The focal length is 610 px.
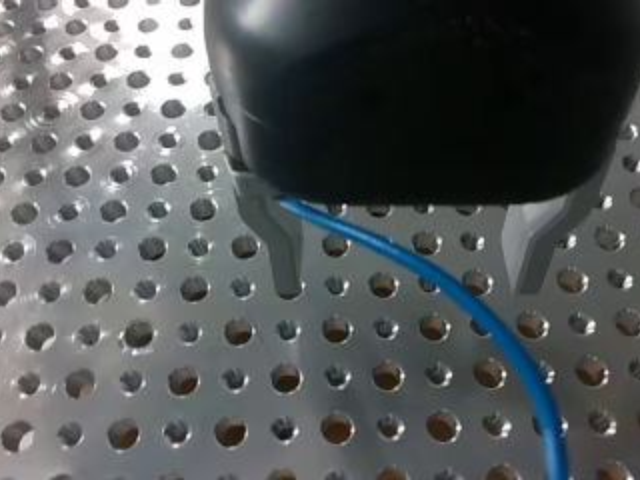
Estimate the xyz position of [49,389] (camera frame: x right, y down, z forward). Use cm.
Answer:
(-7.4, 4.1, 17.2)

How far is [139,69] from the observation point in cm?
23.1

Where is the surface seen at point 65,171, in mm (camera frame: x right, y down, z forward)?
(-84, -23, 209)

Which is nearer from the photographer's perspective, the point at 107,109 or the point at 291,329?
the point at 291,329

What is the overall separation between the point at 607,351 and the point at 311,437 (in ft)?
0.284

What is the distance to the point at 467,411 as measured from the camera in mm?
161

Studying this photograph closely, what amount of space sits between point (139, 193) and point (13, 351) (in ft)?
0.196

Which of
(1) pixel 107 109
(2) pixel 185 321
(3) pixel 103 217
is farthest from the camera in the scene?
(1) pixel 107 109

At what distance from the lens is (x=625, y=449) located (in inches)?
6.08

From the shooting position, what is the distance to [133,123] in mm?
218

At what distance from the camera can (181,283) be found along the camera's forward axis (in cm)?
18.6

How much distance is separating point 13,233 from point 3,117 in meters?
0.051

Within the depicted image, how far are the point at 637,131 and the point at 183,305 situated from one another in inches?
6.35

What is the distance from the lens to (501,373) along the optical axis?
0.546 ft

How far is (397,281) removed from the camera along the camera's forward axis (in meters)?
0.181

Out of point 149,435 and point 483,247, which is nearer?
point 149,435

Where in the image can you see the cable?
(473,311)

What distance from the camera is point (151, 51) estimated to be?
235 mm
